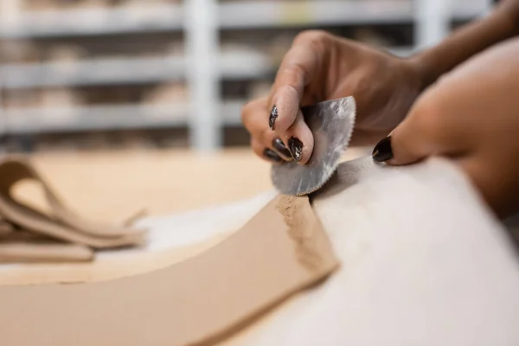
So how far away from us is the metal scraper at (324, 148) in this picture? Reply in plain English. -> 0.483 metres from the camera.
